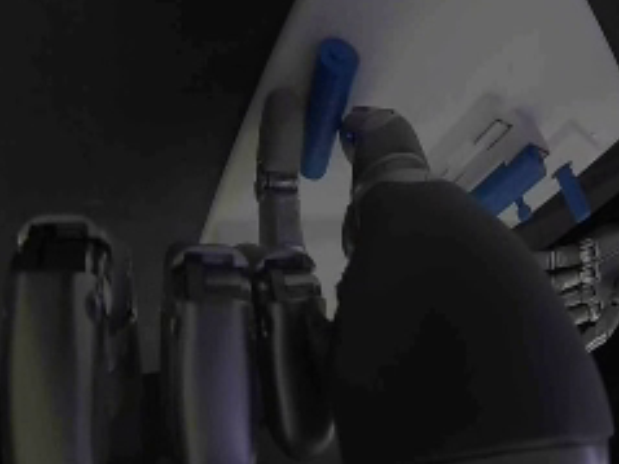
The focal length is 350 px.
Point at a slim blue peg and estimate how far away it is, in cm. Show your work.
Position in the image: (330, 99)
Opposite edges: (312, 180), (340, 41)
Size in pixels = sqrt((340 - 312)**2 + (180 - 41)**2) = 142 px
Real size ~ 5.0 cm
Distance = focal length * real size / size in pixels = 350 * 5.0 / 142 = 12.3 cm
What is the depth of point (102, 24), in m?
0.087
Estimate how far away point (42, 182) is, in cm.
12.0
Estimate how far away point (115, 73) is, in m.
0.101
